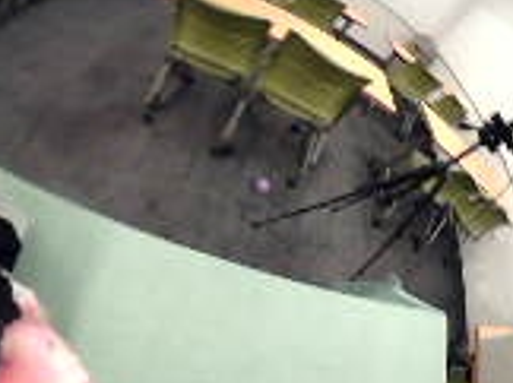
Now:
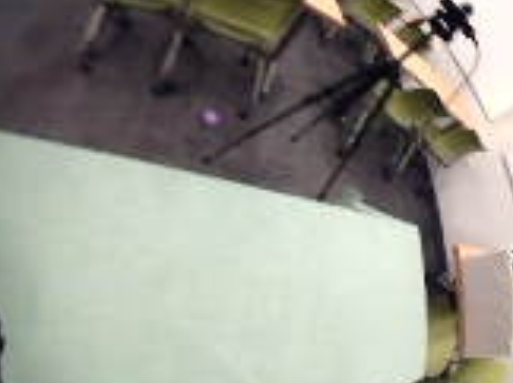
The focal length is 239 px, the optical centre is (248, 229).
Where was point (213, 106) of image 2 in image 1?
[266, 173]
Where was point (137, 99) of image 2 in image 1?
[195, 158]
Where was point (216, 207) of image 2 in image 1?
[294, 311]
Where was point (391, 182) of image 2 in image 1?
[420, 251]
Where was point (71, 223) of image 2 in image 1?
[178, 319]
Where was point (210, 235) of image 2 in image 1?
[288, 335]
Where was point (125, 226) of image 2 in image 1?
[223, 325]
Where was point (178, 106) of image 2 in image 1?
[233, 168]
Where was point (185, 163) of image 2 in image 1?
[235, 225]
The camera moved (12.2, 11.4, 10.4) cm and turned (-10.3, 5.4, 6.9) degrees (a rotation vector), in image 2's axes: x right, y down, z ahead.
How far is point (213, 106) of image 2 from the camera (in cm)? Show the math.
In image 1: (266, 173)
Lens distortion: too large to triangulate
Depth ≈ 139.5 cm
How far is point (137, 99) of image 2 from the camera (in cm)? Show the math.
In image 1: (195, 158)
Lens distortion: too large to triangulate
Depth ≈ 120.6 cm
